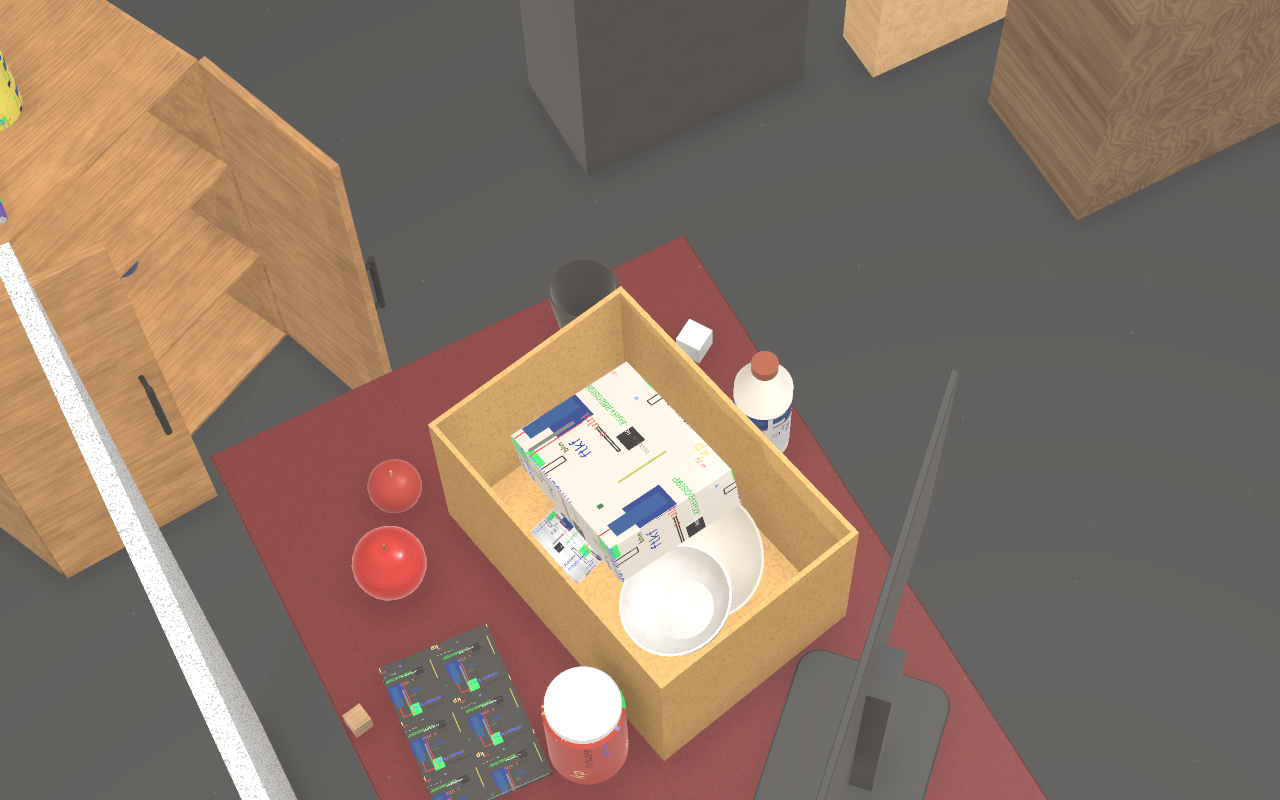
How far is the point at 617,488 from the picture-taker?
2.234 meters

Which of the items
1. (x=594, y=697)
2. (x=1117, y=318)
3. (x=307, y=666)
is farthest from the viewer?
(x=1117, y=318)

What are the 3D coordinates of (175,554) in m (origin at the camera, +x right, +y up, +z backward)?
(-0.710, -0.236, -3.331)

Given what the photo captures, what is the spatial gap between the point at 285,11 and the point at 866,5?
101.8 centimetres

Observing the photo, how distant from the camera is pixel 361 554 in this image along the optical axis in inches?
93.25

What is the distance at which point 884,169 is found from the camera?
363.0 centimetres

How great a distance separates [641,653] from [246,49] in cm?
179.1

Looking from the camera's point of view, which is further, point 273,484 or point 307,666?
point 307,666

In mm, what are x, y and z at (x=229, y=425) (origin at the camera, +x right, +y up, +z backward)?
(-647, -40, -3433)

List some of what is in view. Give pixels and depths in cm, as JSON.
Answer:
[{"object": "cube", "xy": [695, 340], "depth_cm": 252.6}, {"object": "bottle", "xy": [766, 396], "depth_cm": 236.7}]

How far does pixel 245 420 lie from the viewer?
11.274ft

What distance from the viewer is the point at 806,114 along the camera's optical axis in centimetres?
368.6

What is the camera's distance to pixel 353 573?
93.90 inches

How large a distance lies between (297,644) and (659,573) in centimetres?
109.9

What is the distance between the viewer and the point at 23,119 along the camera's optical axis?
282.7 cm

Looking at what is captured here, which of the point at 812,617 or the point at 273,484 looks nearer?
the point at 812,617

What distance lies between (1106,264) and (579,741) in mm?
1668

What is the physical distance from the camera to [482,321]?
138.22 inches
